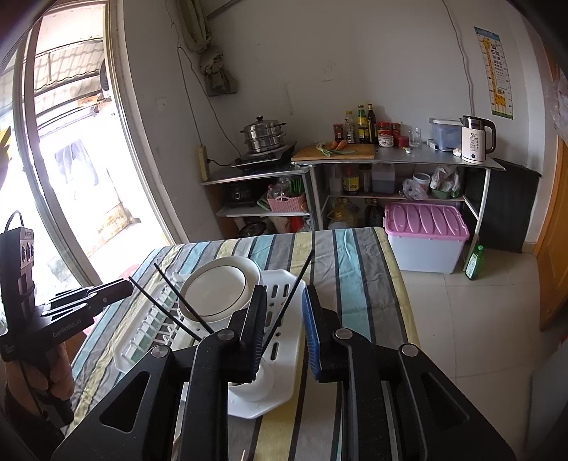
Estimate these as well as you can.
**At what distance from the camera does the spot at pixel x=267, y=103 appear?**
53.8 inches

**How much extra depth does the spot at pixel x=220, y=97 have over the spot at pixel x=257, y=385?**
47.0 inches

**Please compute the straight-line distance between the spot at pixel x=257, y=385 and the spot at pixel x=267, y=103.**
64.1 inches

